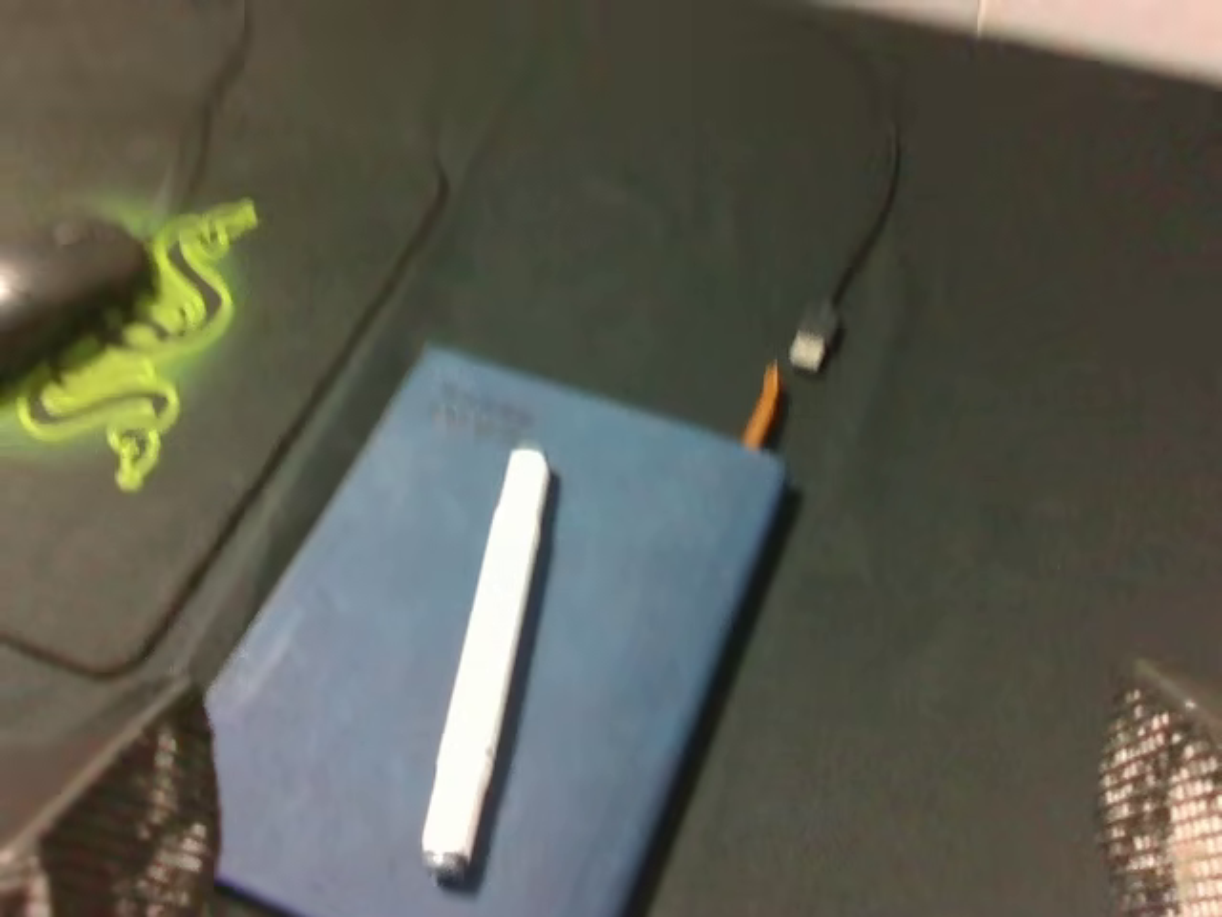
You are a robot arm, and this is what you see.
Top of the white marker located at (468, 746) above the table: 3.4 cm.
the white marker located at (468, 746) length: 15.8 cm.
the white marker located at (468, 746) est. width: 1.8 cm.
